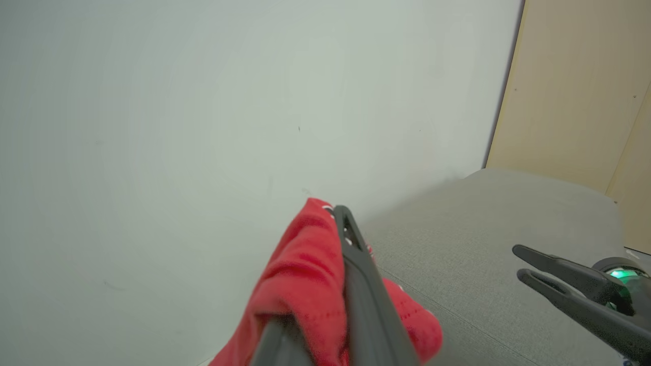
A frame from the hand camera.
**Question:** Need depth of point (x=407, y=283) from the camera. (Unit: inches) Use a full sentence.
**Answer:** By my estimate, point (x=407, y=283) is 20.1 inches from the camera.

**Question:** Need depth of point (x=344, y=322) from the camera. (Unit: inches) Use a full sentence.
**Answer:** By my estimate, point (x=344, y=322) is 2.5 inches from the camera.

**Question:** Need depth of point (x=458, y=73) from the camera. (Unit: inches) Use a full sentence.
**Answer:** By my estimate, point (x=458, y=73) is 40.1 inches from the camera.

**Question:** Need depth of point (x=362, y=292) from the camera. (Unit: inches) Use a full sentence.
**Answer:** By my estimate, point (x=362, y=292) is 2.7 inches from the camera.

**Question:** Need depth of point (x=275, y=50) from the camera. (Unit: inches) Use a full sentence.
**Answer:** By my estimate, point (x=275, y=50) is 19.2 inches from the camera.

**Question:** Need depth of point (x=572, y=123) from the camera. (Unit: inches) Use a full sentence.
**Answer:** By my estimate, point (x=572, y=123) is 45.5 inches from the camera.

